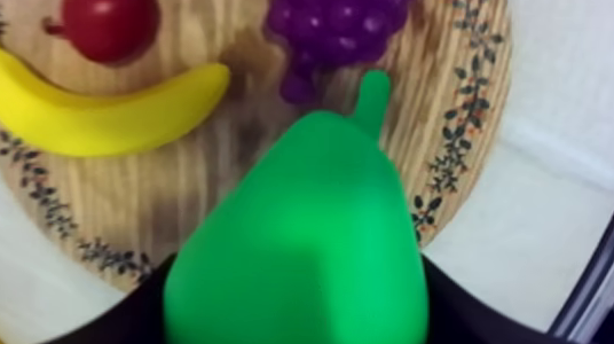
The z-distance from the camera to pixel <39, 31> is 22.7 centimetres.
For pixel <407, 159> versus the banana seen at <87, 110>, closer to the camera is the banana seen at <87, 110>.
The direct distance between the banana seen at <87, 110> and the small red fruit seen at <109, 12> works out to 5.5 centimetres.
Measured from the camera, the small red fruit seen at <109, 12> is 19.1 centimetres away.
